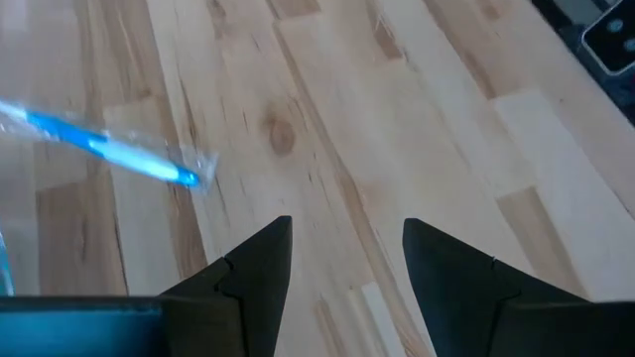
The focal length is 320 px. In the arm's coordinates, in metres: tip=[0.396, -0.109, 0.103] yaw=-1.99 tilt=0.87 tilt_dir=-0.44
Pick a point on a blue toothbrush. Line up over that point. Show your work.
Blue toothbrush: pixel (133, 158)
Spot straight below the gripper: (333, 289)
Gap right in the picture ~ -0.124 m
Gap up in the picture ~ 0.073 m
Picture right, in the arm's axes = (cos(yaw), sin(yaw)) = (cos(-1.99), sin(-1.99)) = (-0.407, -0.913)
Picture up, in the arm's axes = (-sin(yaw), cos(yaw)) = (0.913, -0.407)
Move = gap right * picture right + gap up * picture up = -0.124 * (-0.407, -0.913) + 0.073 * (0.913, -0.407) = (0.117, 0.084) m
Target = tip + move = (0.396, -0.109) + (0.117, 0.084) = (0.513, -0.025) m
Length of the move = sqrt(0.117**2 + 0.084**2) = 0.144 m
Lined up before the move (within 0.02 m)? 0.144 >= 0.02, so no
